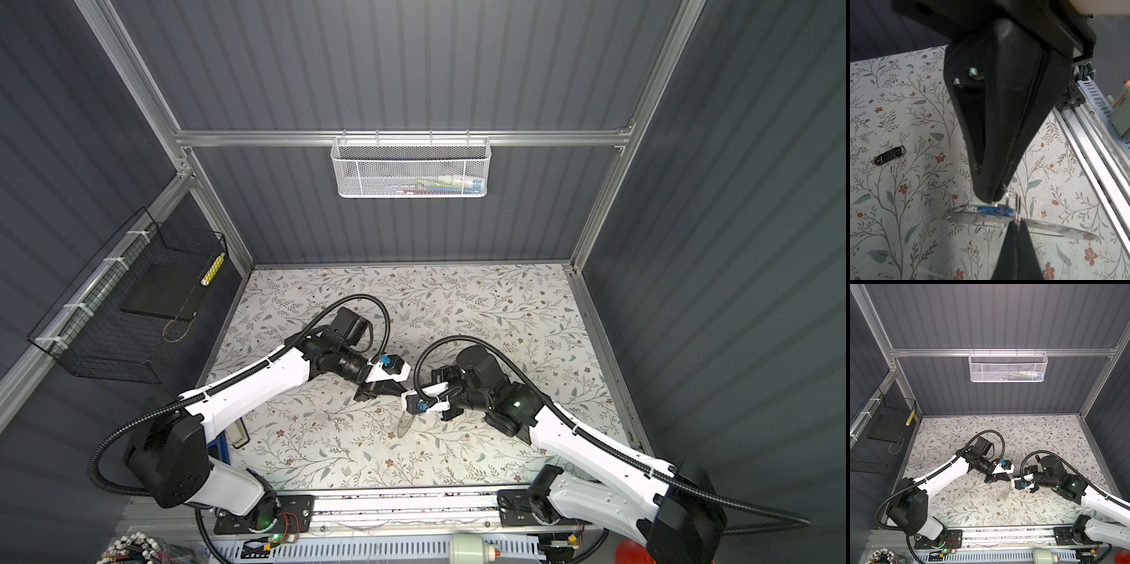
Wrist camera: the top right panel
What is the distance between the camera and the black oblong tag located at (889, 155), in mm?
Depth: 341 mm.

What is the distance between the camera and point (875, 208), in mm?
Depth: 295 mm.

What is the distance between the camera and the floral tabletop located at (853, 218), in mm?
Depth: 293 mm.

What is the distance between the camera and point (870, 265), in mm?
Depth: 253 mm.

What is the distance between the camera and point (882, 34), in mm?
Depth: 546 mm.

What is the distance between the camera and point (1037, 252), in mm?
Depth: 218 mm.

